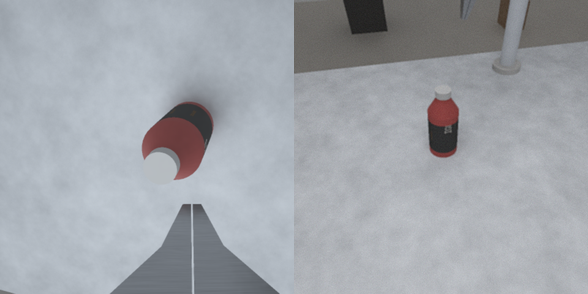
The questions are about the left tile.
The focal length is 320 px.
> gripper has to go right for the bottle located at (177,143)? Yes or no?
no
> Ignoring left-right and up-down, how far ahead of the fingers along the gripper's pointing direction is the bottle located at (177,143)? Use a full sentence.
Along the gripper's pointing direction, the bottle located at (177,143) lies ahead of the fingertips by 133 mm.
